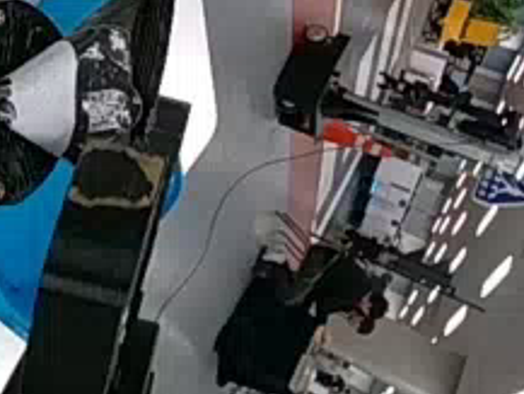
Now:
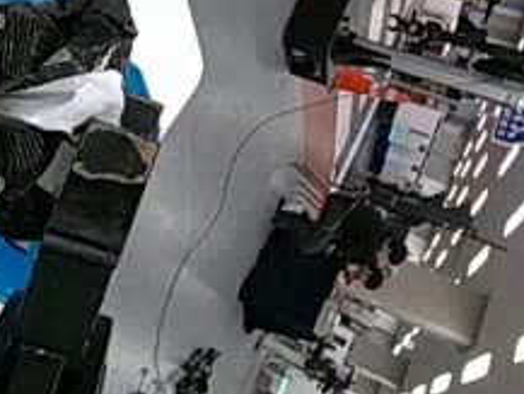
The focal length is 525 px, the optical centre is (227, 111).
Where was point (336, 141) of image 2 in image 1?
[319, 192]
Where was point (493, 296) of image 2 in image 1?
[469, 357]
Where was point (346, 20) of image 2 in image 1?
[336, 75]
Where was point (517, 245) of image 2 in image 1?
[495, 306]
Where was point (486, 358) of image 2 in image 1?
out of view
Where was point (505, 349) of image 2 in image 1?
out of view
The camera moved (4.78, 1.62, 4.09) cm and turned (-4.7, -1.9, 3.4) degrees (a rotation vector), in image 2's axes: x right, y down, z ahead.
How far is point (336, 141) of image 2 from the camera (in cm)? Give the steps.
In image 1: (319, 192)
Lens distortion: small
Without the rotation = (319, 192) rotated by (4.7, 1.9, -3.4) degrees = (340, 143)
Shift in x = 340 - 336 = 4 px, too small to triangulate
Depth ~ 643.2 cm
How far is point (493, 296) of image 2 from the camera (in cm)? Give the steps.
In image 1: (469, 357)
Lens distortion: small
Without the rotation = (469, 357) rotated by (4.7, 1.9, -3.4) degrees = (495, 295)
Shift in x = 495 - 493 = 2 px, too small to triangulate
Depth ~ 620.8 cm
